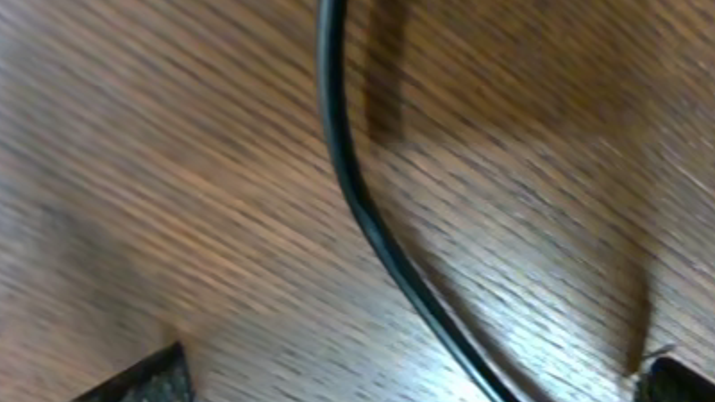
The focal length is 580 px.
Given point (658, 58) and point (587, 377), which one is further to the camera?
point (587, 377)

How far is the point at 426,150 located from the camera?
0.273ft

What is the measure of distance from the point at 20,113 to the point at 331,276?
4.9 centimetres

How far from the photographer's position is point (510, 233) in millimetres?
88

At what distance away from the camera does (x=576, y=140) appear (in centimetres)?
8.1

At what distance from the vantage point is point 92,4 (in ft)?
0.254

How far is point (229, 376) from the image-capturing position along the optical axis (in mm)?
103

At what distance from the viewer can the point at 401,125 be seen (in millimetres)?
82

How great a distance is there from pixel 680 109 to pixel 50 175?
9.1 centimetres

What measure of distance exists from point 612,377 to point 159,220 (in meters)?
0.080

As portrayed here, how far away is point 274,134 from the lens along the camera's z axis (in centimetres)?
8.4

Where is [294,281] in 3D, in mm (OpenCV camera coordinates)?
(-10, 13, 94)

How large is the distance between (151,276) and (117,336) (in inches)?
0.55

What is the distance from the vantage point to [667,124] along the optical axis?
3.11 inches

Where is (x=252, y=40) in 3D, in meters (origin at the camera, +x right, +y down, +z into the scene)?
(-0.013, -0.021, 0.078)

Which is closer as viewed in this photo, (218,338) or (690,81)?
(690,81)

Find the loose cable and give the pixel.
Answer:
(331, 70)

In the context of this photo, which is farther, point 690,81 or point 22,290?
point 22,290
